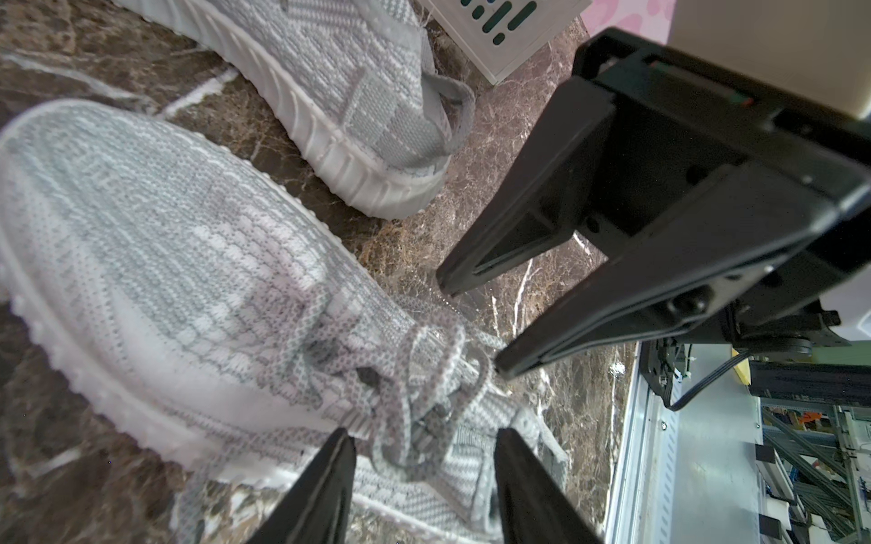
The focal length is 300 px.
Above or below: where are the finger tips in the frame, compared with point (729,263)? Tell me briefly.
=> In the frame, the finger tips are below point (729,263).
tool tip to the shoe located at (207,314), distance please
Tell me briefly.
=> Roughly 0.081 metres.
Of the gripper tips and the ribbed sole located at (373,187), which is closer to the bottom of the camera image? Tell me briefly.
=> The gripper tips are closer to the bottom edge than the ribbed sole located at (373,187).
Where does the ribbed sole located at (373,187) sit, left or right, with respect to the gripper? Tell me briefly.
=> Left, that's it.
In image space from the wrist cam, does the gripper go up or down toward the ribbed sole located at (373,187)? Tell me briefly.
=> I'd say up.
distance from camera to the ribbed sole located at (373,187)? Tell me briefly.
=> 0.148 metres, roughly.
